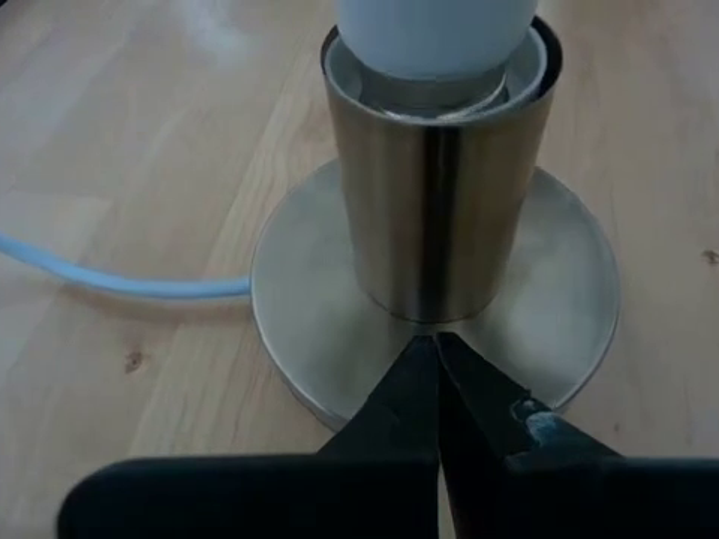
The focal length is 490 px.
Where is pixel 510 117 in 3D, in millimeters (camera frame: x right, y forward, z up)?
(26, 80, 26)

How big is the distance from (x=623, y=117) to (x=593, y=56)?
0.042 meters

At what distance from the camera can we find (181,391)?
133 mm

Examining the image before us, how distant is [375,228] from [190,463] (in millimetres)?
75

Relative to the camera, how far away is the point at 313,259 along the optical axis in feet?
0.453

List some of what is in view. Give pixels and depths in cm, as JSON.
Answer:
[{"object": "metal cylinder socket", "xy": [433, 196], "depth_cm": 9.3}]

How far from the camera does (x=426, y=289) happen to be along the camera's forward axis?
11.6 centimetres

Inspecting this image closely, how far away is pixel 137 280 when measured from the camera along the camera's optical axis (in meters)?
0.155

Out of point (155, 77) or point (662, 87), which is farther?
point (155, 77)

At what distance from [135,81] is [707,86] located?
0.243 meters

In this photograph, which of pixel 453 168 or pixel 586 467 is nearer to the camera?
pixel 586 467

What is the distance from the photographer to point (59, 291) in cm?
15.5

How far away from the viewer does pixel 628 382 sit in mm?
123

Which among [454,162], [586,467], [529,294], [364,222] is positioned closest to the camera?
[586,467]

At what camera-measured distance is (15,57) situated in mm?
235

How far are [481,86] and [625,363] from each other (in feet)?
0.292

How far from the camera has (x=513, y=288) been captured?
13.2 centimetres

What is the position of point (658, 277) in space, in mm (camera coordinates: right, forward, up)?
(91, 140, -2)
